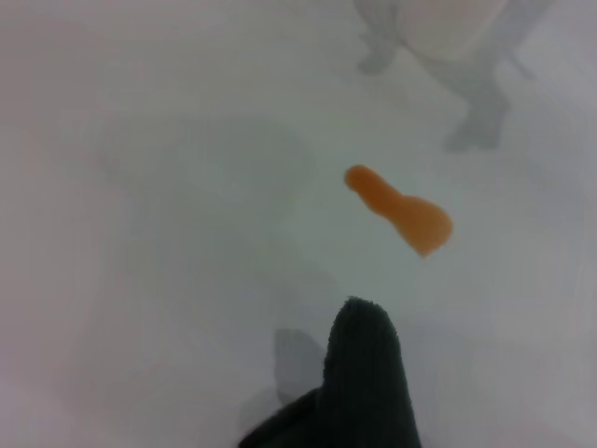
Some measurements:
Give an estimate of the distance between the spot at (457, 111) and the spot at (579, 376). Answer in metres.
0.168
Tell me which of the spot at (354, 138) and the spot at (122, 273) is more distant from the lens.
spot at (354, 138)
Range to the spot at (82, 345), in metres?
0.211
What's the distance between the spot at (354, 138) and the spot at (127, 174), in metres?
0.125
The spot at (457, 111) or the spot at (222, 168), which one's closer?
spot at (222, 168)
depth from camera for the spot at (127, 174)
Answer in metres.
0.256
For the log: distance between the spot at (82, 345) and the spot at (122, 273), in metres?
0.033
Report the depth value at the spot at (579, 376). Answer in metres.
0.276
